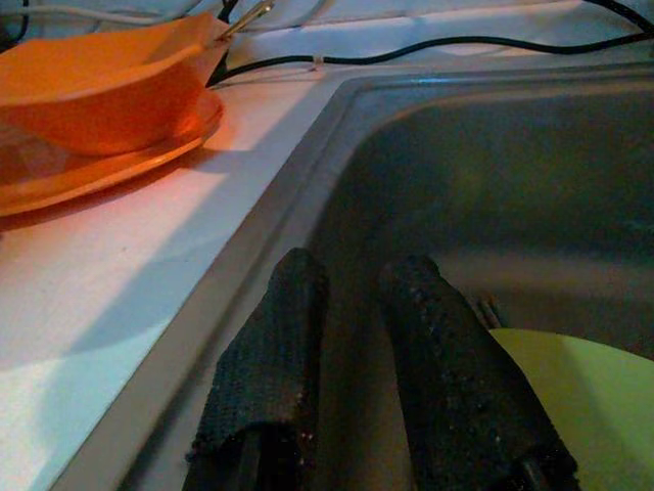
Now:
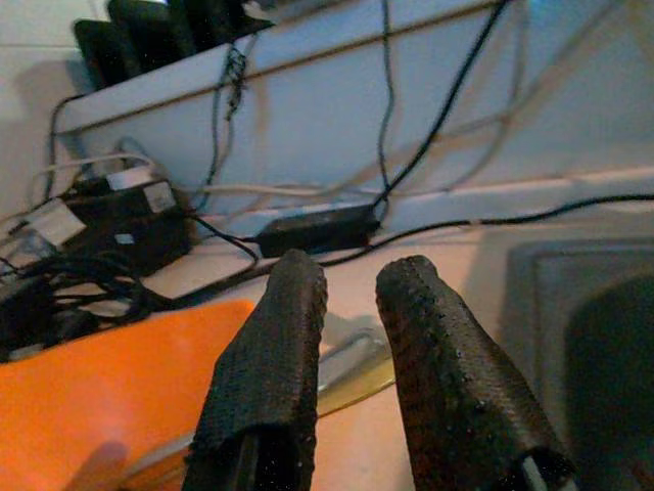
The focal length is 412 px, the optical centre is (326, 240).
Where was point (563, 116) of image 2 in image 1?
out of view
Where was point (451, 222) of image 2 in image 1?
[297, 57]
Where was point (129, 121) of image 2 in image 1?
out of view
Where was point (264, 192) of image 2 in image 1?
[97, 19]
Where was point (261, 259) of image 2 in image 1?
hidden
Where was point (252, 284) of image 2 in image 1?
hidden
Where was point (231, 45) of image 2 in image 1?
out of view
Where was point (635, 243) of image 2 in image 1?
[452, 80]
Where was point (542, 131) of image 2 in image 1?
out of view
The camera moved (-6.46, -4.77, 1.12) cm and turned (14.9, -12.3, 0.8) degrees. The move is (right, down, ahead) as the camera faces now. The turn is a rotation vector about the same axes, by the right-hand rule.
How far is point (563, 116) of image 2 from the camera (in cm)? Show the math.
Same point in image 1: out of view, so can't triangulate
Estimated depth ≈ 34.6 cm
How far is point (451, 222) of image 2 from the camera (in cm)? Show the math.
Same point in image 1: (297, 57)
Lens distortion: small
With the camera's turn undone = (297, 57) rotated by (-14.9, 12.3, -0.8) degrees = (384, 174)
Disparity in x = 384 - 451 = -67 px
Pixels from centre = 384 - 326 = 58 px
Depth = (focal length · move right - pixels from centre · move ahead) / disparity = (412 · (-6.46) - 58 · 1.12) / (-67) = (-2661.52 - 64.96) / (-67) = -2726.48 / (-67) = 40.7 cm
